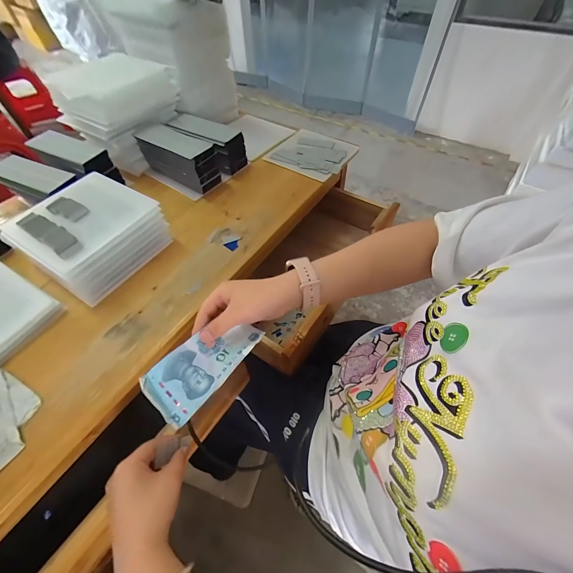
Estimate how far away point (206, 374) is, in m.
0.308
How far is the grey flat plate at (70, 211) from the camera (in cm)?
41.1
